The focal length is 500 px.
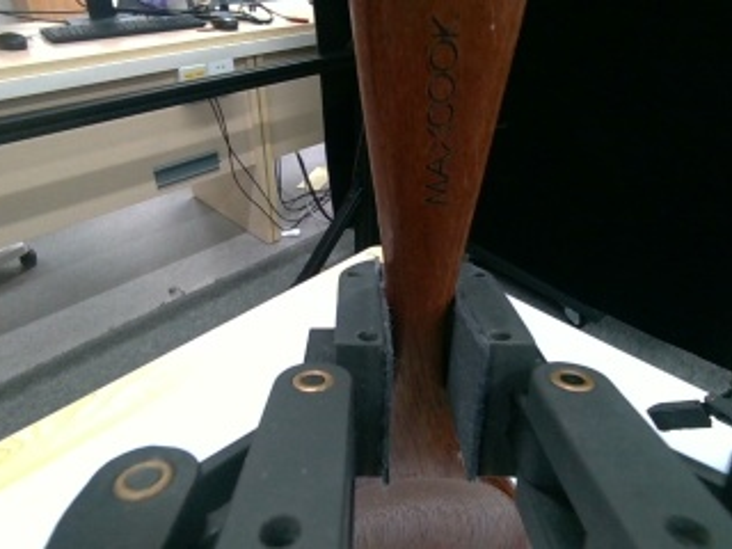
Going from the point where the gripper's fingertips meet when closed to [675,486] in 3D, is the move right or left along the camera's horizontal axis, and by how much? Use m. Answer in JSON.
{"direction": "right", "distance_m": 0.024}

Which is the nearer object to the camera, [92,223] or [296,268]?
[296,268]

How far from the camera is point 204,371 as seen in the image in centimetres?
51.2

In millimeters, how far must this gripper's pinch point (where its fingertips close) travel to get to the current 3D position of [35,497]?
426

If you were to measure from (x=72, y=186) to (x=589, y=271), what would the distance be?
1361 mm

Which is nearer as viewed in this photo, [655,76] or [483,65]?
[483,65]

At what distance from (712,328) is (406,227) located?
1.303 metres

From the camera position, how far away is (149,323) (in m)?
1.490

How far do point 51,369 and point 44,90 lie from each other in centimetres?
72.5

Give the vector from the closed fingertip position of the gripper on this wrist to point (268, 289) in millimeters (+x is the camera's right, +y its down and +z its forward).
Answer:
(-331, 42, 1532)

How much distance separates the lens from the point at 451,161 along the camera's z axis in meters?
0.073

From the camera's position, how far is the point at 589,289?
1297mm

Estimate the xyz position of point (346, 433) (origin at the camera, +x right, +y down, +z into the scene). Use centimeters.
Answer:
(-0.2, 1.9, 6.0)

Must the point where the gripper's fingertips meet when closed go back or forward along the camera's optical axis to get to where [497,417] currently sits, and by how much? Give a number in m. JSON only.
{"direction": "back", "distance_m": 0.033}

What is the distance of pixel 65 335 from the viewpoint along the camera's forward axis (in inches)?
56.40

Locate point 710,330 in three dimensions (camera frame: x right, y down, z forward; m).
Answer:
(0.781, 0.127, 1.128)

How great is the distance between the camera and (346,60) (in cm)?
138.6

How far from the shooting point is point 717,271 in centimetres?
105.1

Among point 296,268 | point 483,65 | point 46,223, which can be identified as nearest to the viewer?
point 483,65

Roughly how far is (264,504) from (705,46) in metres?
1.121

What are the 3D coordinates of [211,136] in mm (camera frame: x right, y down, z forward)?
(-470, -421, 1501)

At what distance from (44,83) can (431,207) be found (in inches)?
52.92

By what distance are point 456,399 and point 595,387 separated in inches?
1.15

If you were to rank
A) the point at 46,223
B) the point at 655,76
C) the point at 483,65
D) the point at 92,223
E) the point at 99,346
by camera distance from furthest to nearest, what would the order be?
the point at 92,223 → the point at 99,346 → the point at 46,223 → the point at 655,76 → the point at 483,65

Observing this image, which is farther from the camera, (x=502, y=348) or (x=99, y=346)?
(x=99, y=346)

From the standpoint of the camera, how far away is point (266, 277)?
169.7cm

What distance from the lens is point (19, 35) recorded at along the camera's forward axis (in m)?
1.262
